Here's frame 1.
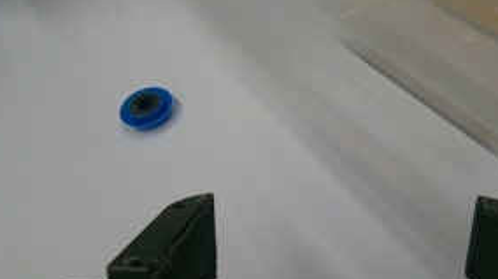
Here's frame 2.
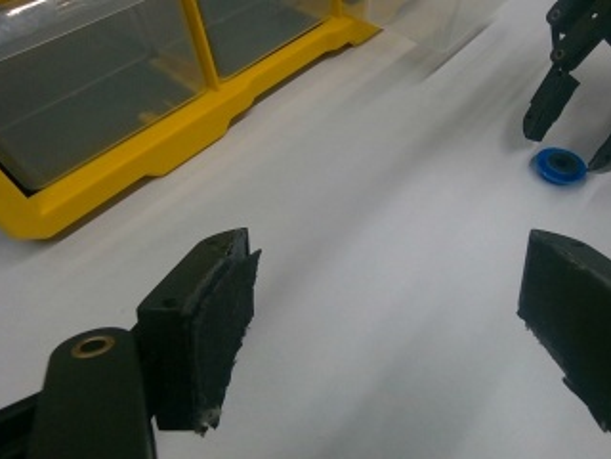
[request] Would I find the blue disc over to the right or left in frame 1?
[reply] left
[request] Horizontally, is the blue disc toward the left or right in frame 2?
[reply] right
